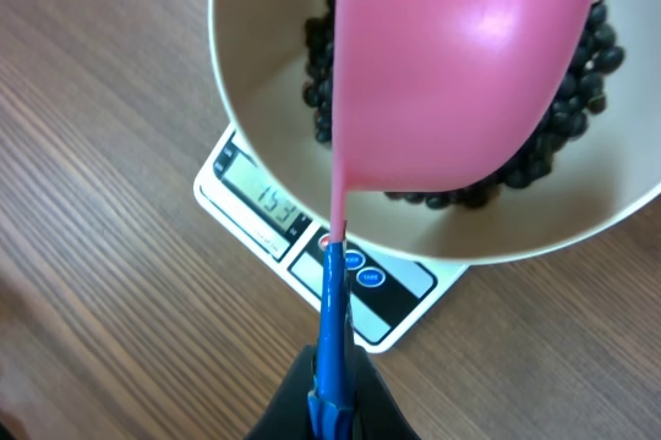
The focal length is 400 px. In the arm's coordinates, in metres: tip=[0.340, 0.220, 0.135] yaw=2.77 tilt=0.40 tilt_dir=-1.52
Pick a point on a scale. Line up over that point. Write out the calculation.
Scale: pixel (397, 286)
Spot straight below the gripper: (375, 270)
Gap right in the picture ≈ 0.012 m
Gap up in the picture ≈ -0.008 m
Picture right, in the arm's axes = (cos(yaw), sin(yaw)) = (cos(2.77), sin(2.77)) = (-0.932, 0.363)
Picture up, in the arm's axes = (-sin(yaw), cos(yaw)) = (-0.363, -0.932)
Move = gap right × picture right + gap up × picture up = 0.012 × (-0.932, 0.363) + (-0.008) × (-0.363, -0.932) = (-0.008, 0.012) m
Goal = tip + move = (0.340, 0.220) + (-0.008, 0.012) = (0.332, 0.232) m
Length of the move = √((-0.008)² + 0.012²) = 0.014 m
Lined up before moving (within 0.02 m)? 0.014 < 0.02, so yes
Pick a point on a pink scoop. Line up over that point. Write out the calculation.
Pink scoop: pixel (452, 65)
Spot straight below the gripper: (375, 270)
Gap right in the picture ≈ 0.025 m
Gap up in the picture ≈ 0.066 m
Picture right, in the arm's axes = (cos(yaw), sin(yaw)) = (cos(2.77), sin(2.77)) = (-0.932, 0.363)
Picture up, in the arm's axes = (-sin(yaw), cos(yaw)) = (-0.363, -0.932)
Move = gap right × picture right + gap up × picture up = 0.025 × (-0.932, 0.363) + 0.066 × (-0.363, -0.932) = (-0.047, -0.052) m
Goal = tip + move = (0.340, 0.220) + (-0.047, -0.052) = (0.293, 0.168) m
Length of the move = √((-0.047)² + (-0.052)²) = 0.070 m
Lined up before moving (within 0.02 m)? 0.070 ≥ 0.02, so no
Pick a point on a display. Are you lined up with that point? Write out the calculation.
Display: pixel (242, 176)
Spot straight below the gripper: (375, 270)
Gap right in the picture ≈ -0.078 m
Gap up in the picture ≈ 0.051 m
Picture right, in the arm's axes = (cos(yaw), sin(yaw)) = (cos(2.77), sin(2.77)) = (-0.932, 0.363)
Picture up, in the arm's axes = (-sin(yaw), cos(yaw)) = (-0.363, -0.932)
Move = gap right × picture right + gap up × picture up = -0.078 × (-0.932, 0.363) + 0.051 × (-0.363, -0.932) = (0.054, -0.076) m
Goal = tip + move = (0.340, 0.220) + (0.054, -0.076) = (0.394, 0.144) m
Length of the move = √(0.054² + (-0.076)²) = 0.093 m
Lined up (within 0.02 m)? 0.093 ≥ 0.02, so no
